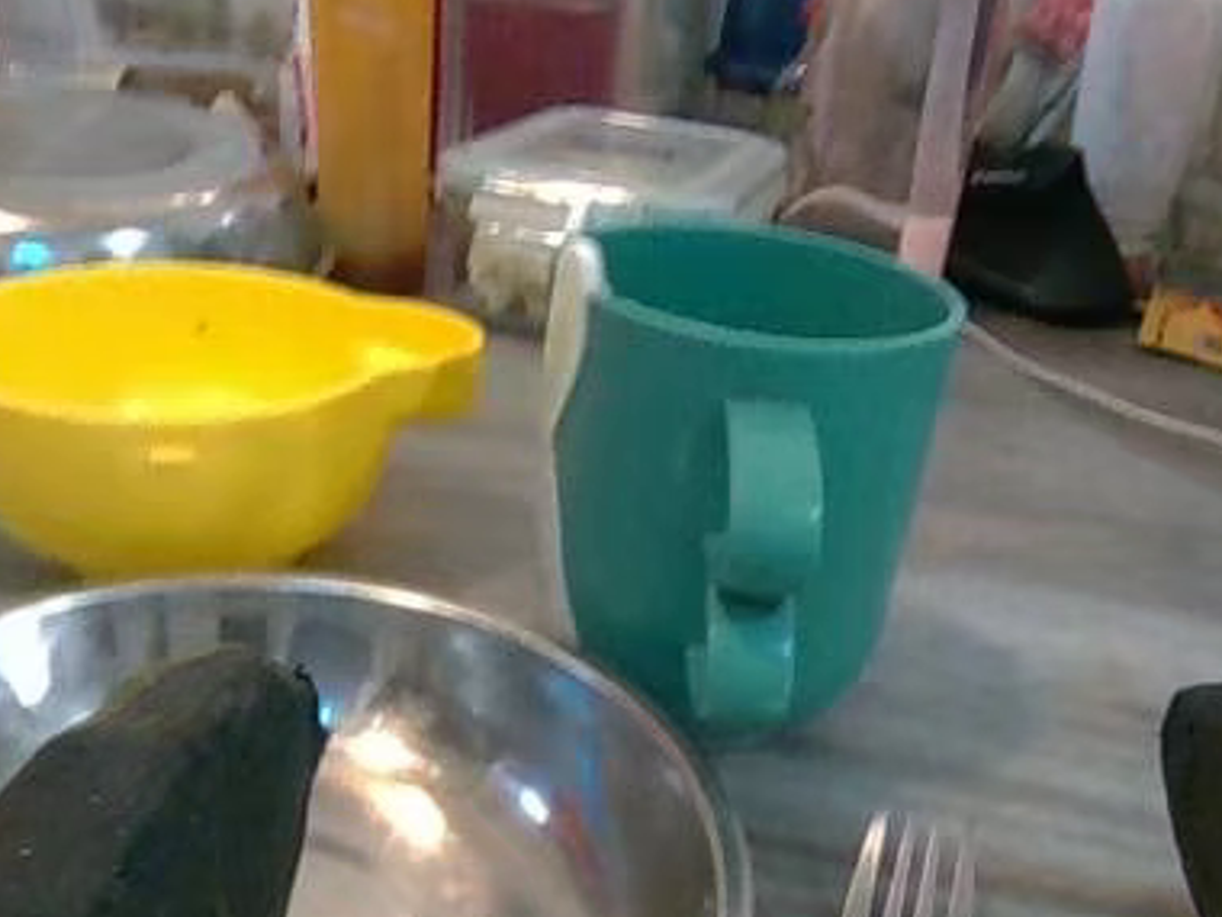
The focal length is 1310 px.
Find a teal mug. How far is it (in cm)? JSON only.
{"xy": [744, 374], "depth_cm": 22.1}
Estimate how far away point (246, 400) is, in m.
0.35
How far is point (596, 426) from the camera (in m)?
0.24
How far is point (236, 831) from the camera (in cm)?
8.1
